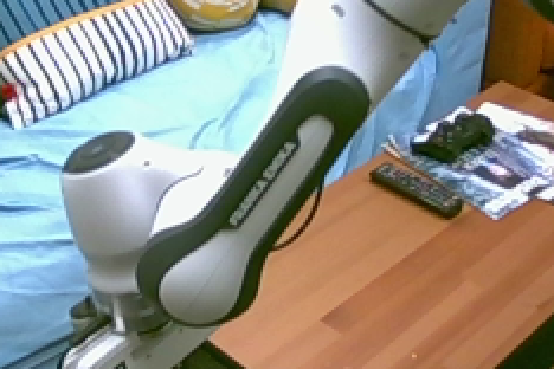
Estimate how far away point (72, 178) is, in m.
0.81
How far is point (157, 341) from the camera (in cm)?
92.6
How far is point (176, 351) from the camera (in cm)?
94.7
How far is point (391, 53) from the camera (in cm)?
73.9
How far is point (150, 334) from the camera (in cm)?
90.2
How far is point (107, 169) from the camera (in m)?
0.80
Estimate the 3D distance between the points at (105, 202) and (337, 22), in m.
0.26
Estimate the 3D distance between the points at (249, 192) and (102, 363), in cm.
25.4
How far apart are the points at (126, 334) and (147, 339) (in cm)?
3.1
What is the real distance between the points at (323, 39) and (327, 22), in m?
0.01
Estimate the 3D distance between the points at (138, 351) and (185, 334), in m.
0.06
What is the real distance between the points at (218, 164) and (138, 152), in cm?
7.2
